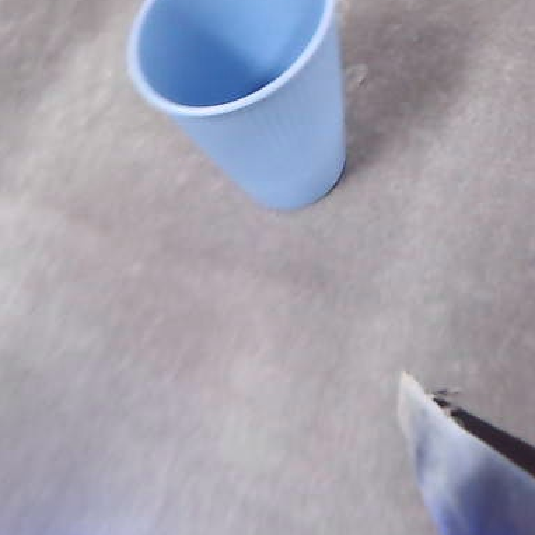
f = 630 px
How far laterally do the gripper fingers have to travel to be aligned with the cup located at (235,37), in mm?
Right 22 mm.

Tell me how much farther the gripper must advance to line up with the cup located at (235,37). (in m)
0.196 m.

